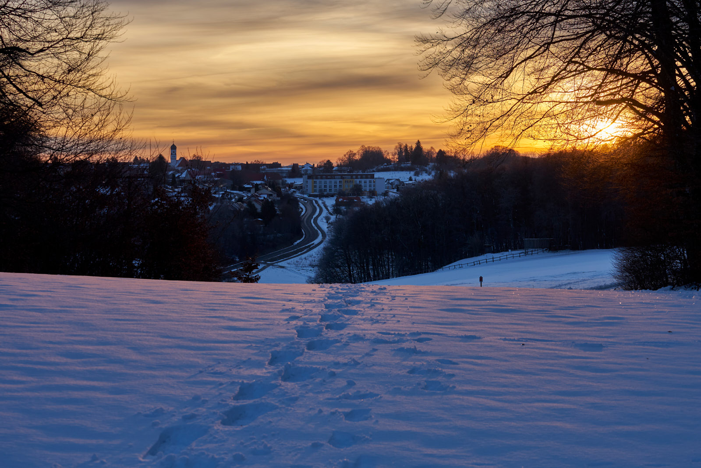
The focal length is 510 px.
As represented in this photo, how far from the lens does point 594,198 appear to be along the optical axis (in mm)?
19094

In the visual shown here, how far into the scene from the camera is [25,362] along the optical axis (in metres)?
3.87

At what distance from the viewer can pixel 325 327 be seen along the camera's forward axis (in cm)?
554

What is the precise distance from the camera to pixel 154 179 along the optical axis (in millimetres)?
17859

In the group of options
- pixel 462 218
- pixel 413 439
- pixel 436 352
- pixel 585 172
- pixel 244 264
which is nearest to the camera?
pixel 413 439

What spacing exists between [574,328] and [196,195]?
1407 cm

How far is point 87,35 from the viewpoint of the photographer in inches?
472

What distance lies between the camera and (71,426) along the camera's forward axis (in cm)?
291

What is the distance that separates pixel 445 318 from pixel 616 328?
6.15 feet

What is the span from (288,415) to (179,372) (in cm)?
110

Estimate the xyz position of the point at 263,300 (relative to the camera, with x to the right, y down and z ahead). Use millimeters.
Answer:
(-1234, 944, 7215)

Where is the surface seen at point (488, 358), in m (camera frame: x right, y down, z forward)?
(1.19, 1.07, 4.35)

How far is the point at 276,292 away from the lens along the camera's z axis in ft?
27.0

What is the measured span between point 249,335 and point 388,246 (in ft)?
212

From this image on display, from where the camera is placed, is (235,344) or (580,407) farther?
(235,344)

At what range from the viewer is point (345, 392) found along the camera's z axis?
11.6 ft

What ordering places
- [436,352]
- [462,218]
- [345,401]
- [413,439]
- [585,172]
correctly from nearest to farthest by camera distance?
1. [413,439]
2. [345,401]
3. [436,352]
4. [585,172]
5. [462,218]

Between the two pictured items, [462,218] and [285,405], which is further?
[462,218]

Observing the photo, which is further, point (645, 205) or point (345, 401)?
point (645, 205)

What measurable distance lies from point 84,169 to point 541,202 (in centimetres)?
6023

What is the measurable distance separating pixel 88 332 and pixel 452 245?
2717 inches

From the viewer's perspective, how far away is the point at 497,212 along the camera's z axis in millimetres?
72562

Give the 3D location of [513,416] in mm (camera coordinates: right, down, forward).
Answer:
(1011, 1129, 3141)
